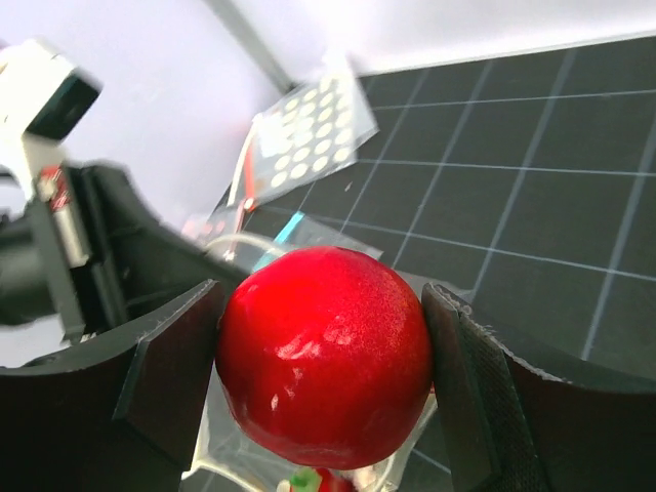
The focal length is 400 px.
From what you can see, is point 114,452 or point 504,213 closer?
point 114,452

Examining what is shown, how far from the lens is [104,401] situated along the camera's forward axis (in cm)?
7.4

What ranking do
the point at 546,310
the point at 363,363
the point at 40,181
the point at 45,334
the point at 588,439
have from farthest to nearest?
the point at 45,334
the point at 546,310
the point at 40,181
the point at 363,363
the point at 588,439

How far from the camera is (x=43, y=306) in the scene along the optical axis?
205mm

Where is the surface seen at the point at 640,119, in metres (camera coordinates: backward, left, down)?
(-0.408, -0.319, -0.130)

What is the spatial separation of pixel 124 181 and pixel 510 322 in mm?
343

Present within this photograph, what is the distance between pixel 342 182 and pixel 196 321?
1.666 feet

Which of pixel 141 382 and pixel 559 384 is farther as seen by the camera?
pixel 141 382

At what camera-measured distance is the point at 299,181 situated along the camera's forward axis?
26.17 inches

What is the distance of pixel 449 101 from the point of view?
0.574 meters

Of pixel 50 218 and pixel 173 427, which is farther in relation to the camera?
pixel 50 218

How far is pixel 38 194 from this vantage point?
189 mm

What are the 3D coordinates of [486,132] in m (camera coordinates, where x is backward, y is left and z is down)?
(-0.509, -0.200, -0.144)

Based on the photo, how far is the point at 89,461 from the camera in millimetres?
70

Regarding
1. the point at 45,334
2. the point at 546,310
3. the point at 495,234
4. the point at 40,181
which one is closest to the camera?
the point at 40,181

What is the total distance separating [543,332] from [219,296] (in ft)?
1.060

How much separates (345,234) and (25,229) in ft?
1.286

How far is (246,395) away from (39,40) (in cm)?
70.7

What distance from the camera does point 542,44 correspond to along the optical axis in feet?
1.733

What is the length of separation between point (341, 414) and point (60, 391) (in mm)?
65

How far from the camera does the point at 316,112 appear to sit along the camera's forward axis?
74.4cm

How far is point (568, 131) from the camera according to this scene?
446mm

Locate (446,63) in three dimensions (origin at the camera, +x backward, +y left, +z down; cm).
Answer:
(-62.0, -18.2, -28.4)
